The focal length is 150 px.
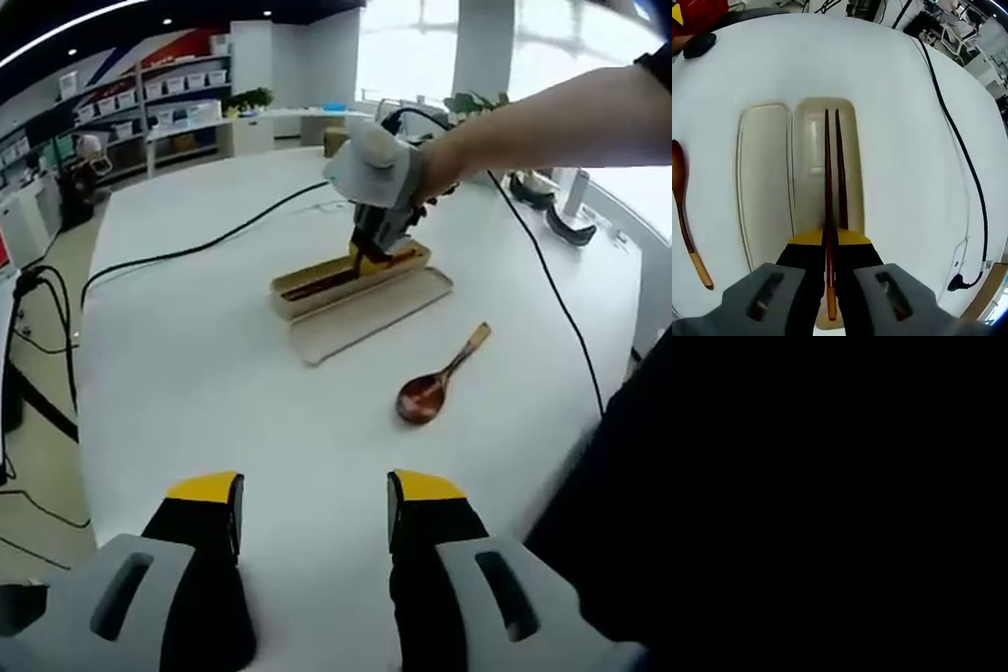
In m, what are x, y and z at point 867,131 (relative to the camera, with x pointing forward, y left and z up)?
(0.146, -0.029, 0.037)

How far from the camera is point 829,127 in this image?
0.444 ft

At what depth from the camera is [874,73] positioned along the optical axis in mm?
163

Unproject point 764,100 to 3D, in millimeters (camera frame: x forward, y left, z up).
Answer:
(128, 78, 71)

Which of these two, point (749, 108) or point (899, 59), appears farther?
point (899, 59)

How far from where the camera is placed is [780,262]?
2.44 inches

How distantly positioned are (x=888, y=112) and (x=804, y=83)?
10.0 cm

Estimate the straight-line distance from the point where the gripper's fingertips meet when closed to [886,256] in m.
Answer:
0.067

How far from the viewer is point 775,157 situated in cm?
12.2

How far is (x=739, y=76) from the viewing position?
0.125m

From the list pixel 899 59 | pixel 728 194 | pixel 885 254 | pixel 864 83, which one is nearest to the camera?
pixel 728 194

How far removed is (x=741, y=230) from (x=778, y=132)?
10.1 centimetres

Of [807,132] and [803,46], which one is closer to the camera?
[807,132]

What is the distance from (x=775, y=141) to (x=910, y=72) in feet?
0.730

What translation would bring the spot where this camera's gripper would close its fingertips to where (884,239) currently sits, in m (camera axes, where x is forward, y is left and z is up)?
(0.004, -0.047, -0.020)

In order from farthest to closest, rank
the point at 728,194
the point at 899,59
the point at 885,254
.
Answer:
the point at 899,59 → the point at 885,254 → the point at 728,194

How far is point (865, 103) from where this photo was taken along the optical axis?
15.2cm

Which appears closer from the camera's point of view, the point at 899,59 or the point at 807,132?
the point at 807,132

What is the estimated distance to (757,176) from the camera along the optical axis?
0.116 meters

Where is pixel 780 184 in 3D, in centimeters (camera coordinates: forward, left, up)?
(11.9, 5.1, -1.4)

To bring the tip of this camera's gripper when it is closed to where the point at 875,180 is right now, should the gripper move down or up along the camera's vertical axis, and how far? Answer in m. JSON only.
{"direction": "up", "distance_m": 0.040}

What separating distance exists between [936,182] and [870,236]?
0.108 meters

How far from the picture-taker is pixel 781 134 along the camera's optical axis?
0.126 m

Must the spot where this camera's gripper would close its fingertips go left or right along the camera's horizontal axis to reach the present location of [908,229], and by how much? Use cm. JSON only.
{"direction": "right", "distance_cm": 7.8}

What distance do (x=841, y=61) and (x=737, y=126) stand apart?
0.489 ft

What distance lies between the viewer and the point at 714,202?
0.339 feet

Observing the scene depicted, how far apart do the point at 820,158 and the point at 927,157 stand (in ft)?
0.423
